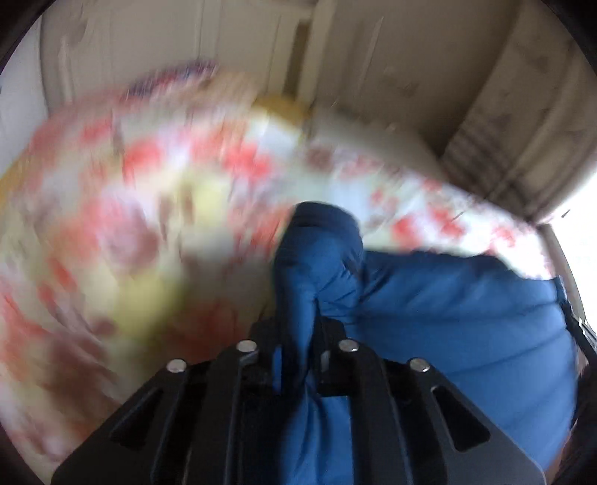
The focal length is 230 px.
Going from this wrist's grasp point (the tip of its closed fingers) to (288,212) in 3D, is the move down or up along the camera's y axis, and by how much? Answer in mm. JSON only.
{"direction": "up", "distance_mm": 70}

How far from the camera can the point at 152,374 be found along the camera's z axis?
11.8 centimetres

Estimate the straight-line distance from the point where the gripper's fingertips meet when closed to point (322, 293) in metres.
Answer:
0.018

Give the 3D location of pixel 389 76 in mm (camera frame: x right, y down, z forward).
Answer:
(397, -728, 736)

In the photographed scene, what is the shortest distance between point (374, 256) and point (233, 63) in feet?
3.246

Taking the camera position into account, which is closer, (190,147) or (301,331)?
(301,331)

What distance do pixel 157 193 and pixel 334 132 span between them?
0.666 metres

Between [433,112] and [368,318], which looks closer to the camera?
[368,318]

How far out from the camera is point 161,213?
17.3 cm

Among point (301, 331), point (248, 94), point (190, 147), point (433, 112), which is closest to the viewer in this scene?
point (301, 331)

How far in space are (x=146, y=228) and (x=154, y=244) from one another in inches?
0.65

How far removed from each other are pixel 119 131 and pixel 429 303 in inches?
14.42

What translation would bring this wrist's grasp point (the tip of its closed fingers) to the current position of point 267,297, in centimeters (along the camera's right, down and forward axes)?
(-2.5, 0.8, 5.6)

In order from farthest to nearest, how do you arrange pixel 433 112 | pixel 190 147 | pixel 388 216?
pixel 433 112, pixel 388 216, pixel 190 147

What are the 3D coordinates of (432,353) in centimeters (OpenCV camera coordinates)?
(9.2, 7.4, 12.6)

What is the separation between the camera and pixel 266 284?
0.635ft

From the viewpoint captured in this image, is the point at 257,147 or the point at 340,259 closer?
the point at 340,259

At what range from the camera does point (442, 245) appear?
0.856 ft

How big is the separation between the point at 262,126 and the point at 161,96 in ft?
1.490

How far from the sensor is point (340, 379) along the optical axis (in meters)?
0.067

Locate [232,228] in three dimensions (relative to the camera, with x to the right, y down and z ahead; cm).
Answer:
(-6.2, -1.7, 21.3)

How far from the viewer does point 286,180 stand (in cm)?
27.1

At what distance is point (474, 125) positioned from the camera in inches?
23.84

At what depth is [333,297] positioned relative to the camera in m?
0.141

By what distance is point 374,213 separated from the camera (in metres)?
0.268

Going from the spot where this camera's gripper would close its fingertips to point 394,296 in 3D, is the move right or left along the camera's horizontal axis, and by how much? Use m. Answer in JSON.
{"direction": "right", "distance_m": 0.069}

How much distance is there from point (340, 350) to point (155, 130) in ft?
0.930
